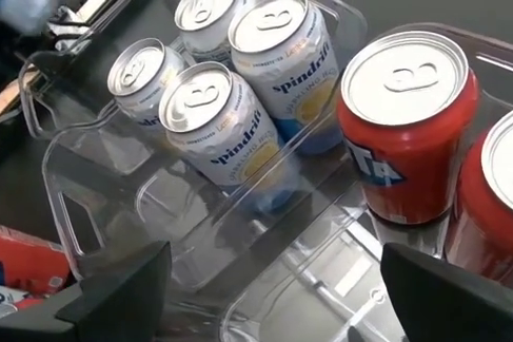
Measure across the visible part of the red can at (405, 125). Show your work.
True size ≈ 5.8 cm
Endpoints: (338, 106), (459, 140)
Apparent size = √((459 - 338)² + (140 - 106)²) = 126 px
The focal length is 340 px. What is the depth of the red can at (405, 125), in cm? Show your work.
Depth = focal length × true size / apparent size = 340 × 5.8 / 126 = 15.7 cm
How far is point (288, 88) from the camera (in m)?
0.225
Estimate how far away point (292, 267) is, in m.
0.276
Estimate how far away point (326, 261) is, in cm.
26.6
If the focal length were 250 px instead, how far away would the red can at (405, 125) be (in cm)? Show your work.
Depth = focal length × true size / apparent size = 250 × 5.8 / 126 = 11.5 cm
